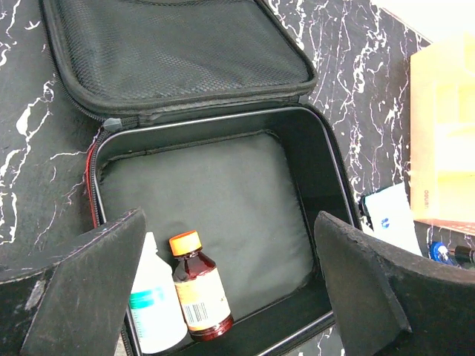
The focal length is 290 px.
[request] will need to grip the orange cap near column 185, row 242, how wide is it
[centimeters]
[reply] I'd put it at 1.9 centimeters.
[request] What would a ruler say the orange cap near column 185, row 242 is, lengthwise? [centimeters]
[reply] Around 2.8 centimeters long.
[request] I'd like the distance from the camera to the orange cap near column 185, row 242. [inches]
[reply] 10.9 inches or so.
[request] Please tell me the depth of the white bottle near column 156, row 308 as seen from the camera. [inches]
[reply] 9.8 inches.
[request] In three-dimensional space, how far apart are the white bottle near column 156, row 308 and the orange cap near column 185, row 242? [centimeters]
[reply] Close to 6.2 centimeters.
